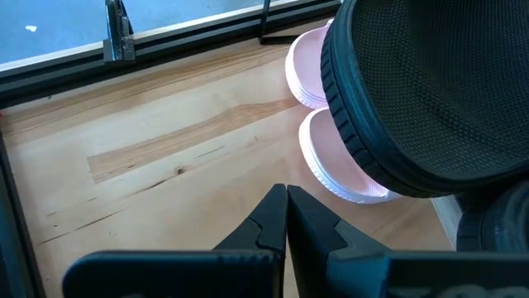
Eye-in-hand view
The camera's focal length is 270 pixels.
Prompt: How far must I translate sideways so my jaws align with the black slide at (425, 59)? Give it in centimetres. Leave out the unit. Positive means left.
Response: -5.2

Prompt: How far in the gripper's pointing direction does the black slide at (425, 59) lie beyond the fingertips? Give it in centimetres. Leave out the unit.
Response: 1.4

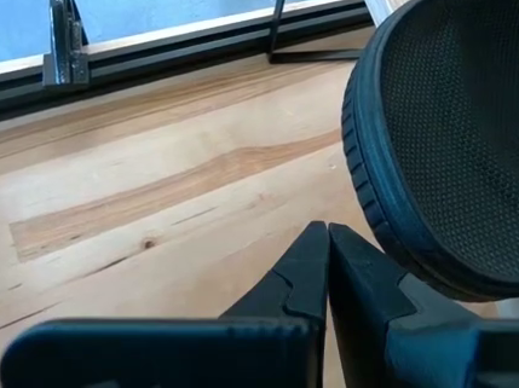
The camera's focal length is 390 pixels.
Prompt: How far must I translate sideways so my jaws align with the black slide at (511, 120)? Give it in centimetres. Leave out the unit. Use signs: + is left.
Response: -5.1

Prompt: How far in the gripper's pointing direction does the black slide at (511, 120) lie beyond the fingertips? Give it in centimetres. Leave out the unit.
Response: 1.4

